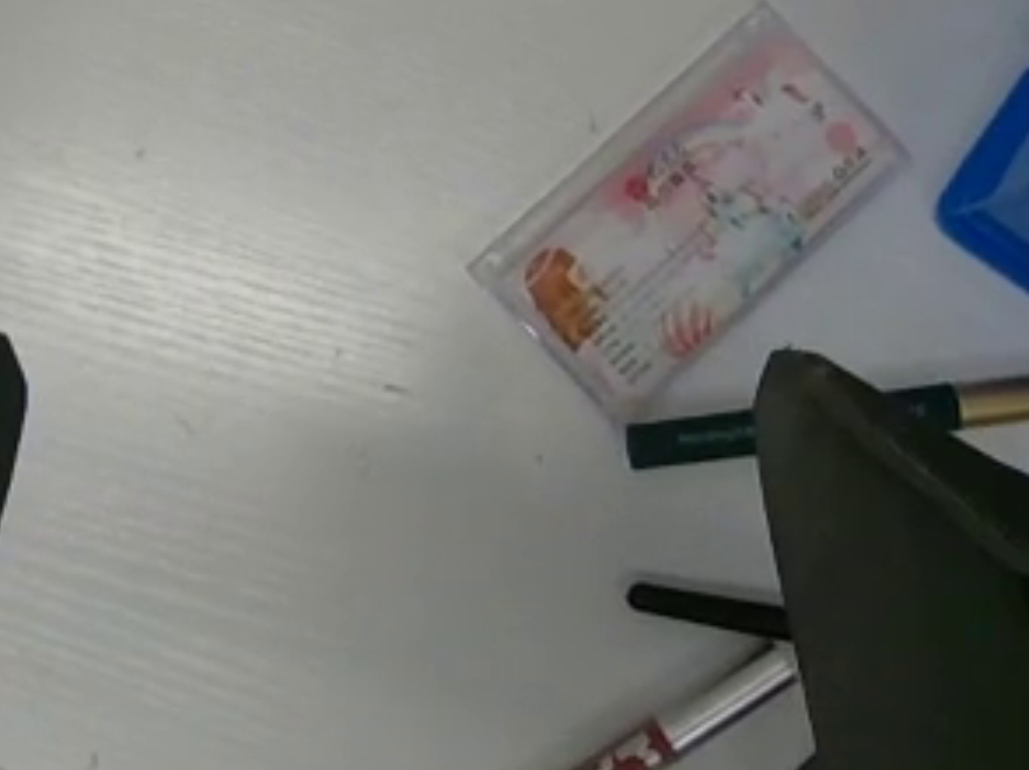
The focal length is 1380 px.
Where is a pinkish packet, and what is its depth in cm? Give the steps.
Pixel: (687, 215)
Opposite edges: (545, 349), (834, 79)
Span in pixels = √((834 - 545)² + (349 - 79)²) = 396 px
Real span ≈ 11.3 cm
Distance = focal length × real span / span in pixels = 1380 × 11.3 / 396 = 39.4 cm
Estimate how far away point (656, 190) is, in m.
0.389
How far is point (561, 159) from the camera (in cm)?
40.2
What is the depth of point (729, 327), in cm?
39.6
